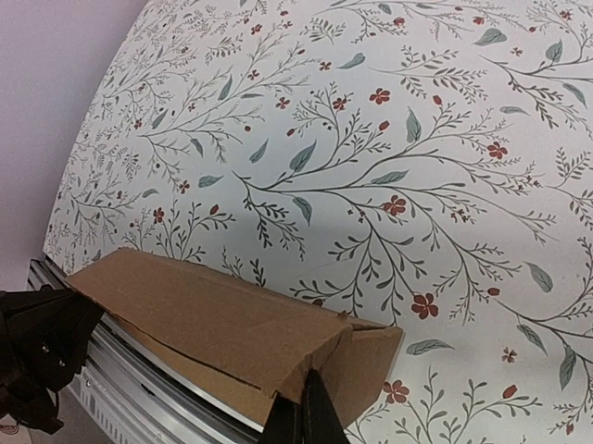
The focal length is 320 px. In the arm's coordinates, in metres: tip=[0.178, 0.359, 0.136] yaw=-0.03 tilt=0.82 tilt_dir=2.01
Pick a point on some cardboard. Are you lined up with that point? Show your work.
Cardboard: pixel (246, 341)
Where the gripper would land if lowered vertically: (338, 364)
Gap right in the picture ≈ -0.023 m
Gap up in the picture ≈ 0.013 m
Picture right, in the arm's axes = (cos(yaw), sin(yaw)) = (cos(-0.03), sin(-0.03)) = (1.000, -0.030)
Picture up, in the arm's axes = (-sin(yaw), cos(yaw)) = (0.030, 1.000)
Move = gap right * picture right + gap up * picture up = -0.023 * (1.000, -0.030) + 0.013 * (0.030, 1.000) = (-0.023, 0.014) m
New position = tip + move = (0.178, 0.359) + (-0.023, 0.014) = (0.155, 0.373) m
Distance to move = sqrt((-0.023)^2 + 0.014^2) = 0.027 m
Lined up (within 0.02 m)? 0.027 >= 0.02, so no
